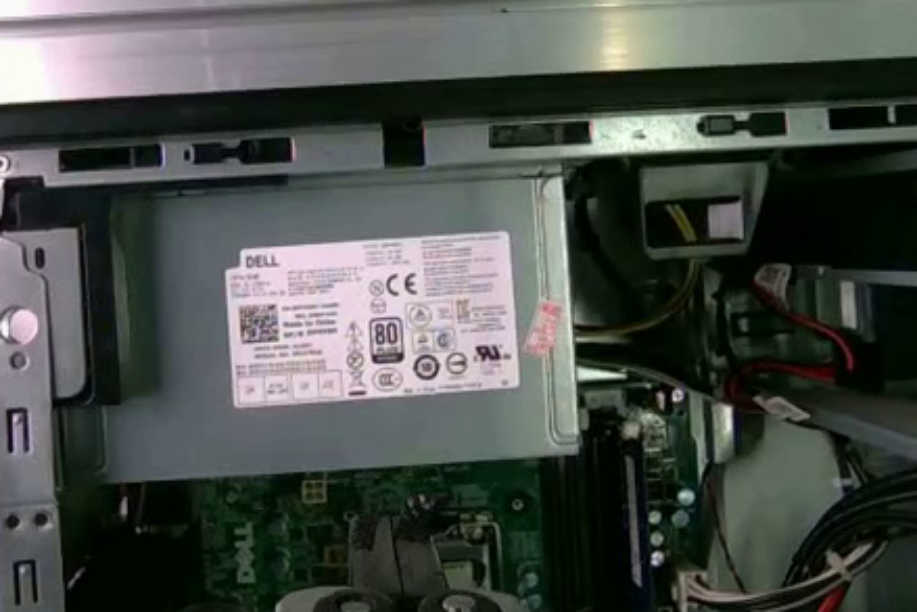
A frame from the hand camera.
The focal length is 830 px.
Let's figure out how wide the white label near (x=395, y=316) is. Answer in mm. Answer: 42
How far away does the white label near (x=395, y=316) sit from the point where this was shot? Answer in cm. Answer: 22.5
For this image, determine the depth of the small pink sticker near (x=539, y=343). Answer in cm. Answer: 22.5
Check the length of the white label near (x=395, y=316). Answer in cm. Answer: 7.7
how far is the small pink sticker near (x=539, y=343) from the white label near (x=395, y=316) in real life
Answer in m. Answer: 0.040
